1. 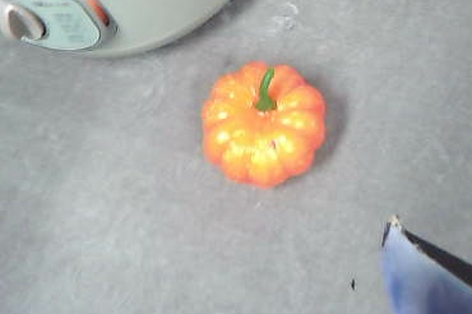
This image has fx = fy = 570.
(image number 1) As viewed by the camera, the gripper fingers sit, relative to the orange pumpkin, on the left.
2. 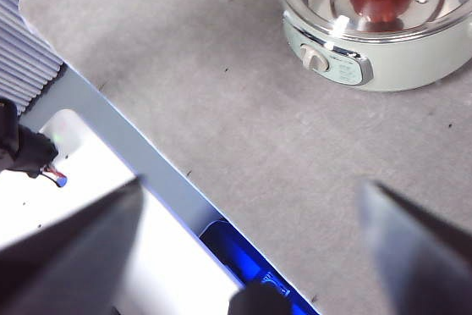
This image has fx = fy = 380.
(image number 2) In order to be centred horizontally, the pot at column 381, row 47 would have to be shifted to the left.
